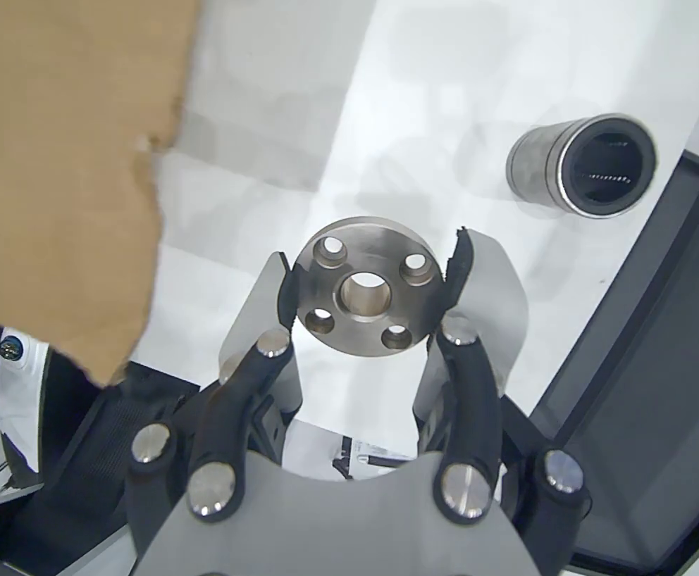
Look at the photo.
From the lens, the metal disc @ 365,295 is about 13.0 centimeters away.
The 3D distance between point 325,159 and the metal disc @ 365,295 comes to 13.8 centimeters.
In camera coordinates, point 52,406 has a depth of 65.9 centimeters.
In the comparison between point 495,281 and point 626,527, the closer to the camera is point 495,281.
